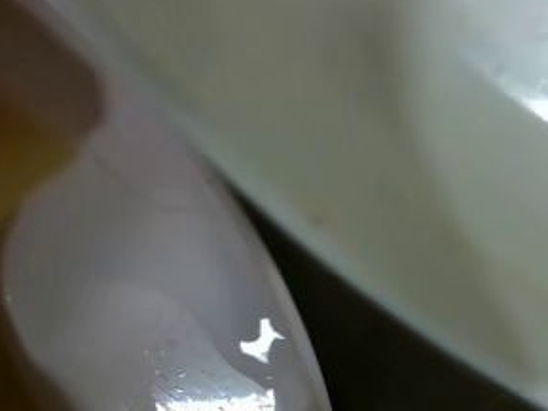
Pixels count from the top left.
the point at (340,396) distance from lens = 9.2 cm
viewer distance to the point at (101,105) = 10.2 cm
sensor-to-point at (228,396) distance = 9.8 cm
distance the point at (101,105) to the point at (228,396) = 5.1 cm
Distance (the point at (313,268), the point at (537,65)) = 4.1 cm
